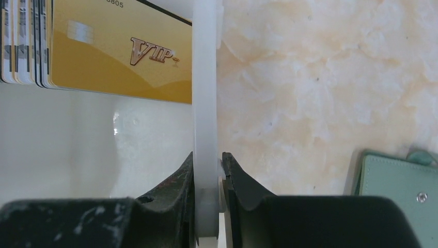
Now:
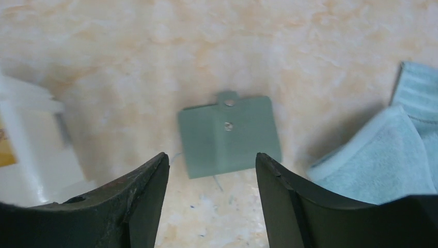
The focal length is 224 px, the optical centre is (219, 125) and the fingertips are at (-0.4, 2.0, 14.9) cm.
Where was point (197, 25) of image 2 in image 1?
[421, 51]
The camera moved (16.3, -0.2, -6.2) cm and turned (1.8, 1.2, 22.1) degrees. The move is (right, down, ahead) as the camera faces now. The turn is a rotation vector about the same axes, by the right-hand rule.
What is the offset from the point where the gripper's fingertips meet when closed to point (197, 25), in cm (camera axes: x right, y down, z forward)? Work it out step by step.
Match in image 1: (421, 51)
Lens distortion: small
Without the rotation = (421, 51) rotated by (-1.8, -1.2, -22.1) degrees = (370, -7)
Shift in x = 370 - 197 = 173 px
Pixels from centre = 370 - 219 = 151 px
Depth = (focal length × move right - pixels from centre × move ahead) / shift = (224 × 16.3 - 151 × (-6.2)) / 173 = (3651.2 - (-936.2)) / 173 = 4587.4 / 173 = 26.5 cm
Right of the camera = (x - centre x) × depth / focal length = (197 - 219) × 26.5 / 224 = -2.6 cm
Down from the camera = (y - centre y) × depth / focal length = (25 - 125) × 26.5 / 224 = -11.8 cm
From the fingertips = (right, down, depth) - fingertips = (-2.6, -11.8, 26.5) - (-0.4, 2.0, 14.9) = (-2.2, -13.8, 11.6) cm
Would closing now pinch that exact spot? no
